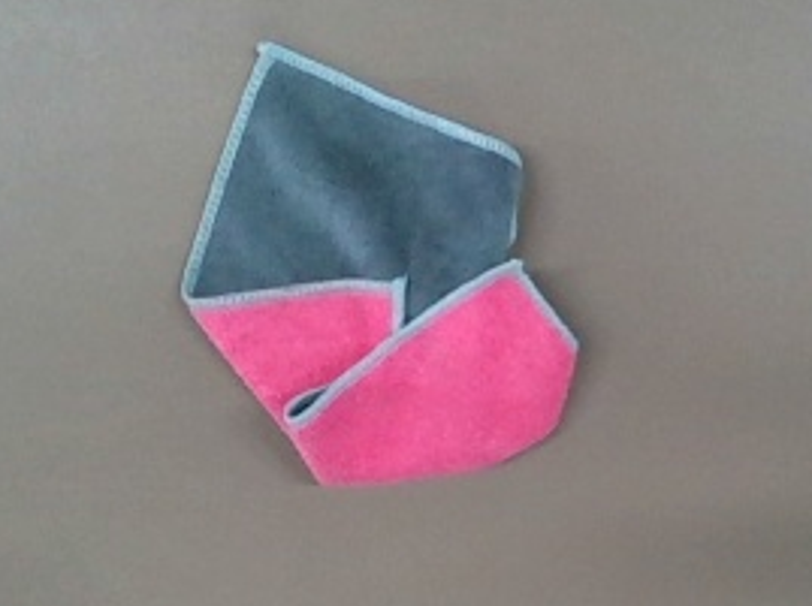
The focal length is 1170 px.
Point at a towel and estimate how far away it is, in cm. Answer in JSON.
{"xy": [357, 287], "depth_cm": 55.4}
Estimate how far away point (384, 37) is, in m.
0.54
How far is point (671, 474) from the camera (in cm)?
57.7
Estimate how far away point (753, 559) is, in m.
0.58
